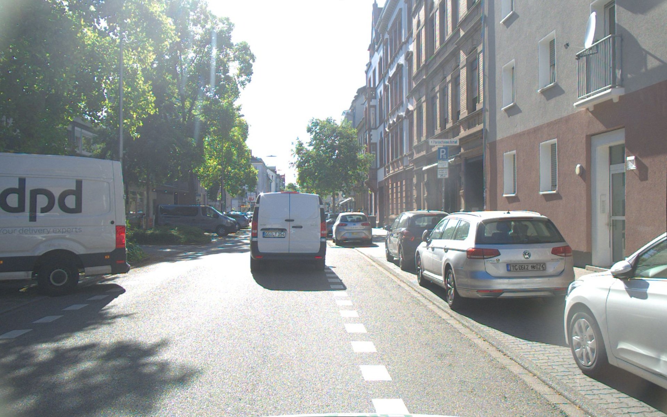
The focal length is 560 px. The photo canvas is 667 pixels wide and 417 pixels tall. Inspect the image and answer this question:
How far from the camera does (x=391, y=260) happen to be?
16.9m

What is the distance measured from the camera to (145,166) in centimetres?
2936

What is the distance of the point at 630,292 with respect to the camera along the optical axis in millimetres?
4698

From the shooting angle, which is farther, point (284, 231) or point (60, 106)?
point (60, 106)

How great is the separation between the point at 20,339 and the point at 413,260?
32.4 ft

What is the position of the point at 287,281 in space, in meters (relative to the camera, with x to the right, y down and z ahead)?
(-1.10, 1.54, 11.89)

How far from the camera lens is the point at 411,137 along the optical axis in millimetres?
36458

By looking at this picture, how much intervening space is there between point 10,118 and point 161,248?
937cm

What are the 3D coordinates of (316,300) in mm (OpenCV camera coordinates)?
(-383, 1517, 9393)

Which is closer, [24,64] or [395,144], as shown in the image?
[24,64]

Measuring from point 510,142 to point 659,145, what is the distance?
7.73m

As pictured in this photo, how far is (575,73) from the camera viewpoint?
1420cm

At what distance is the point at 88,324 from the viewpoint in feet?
25.0

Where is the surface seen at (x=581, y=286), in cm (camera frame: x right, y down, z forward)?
(239, 77, 552)

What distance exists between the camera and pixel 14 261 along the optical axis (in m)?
10.1

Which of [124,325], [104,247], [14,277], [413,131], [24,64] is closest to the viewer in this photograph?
[124,325]

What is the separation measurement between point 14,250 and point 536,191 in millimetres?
13395

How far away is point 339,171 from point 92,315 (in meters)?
31.3

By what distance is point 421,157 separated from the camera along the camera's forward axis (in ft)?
104

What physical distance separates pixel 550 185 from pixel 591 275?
11.4 m

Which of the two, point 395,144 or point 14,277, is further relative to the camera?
point 395,144

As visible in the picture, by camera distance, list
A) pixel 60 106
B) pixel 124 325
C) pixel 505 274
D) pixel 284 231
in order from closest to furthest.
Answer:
pixel 124 325, pixel 505 274, pixel 284 231, pixel 60 106

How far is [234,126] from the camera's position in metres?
44.5
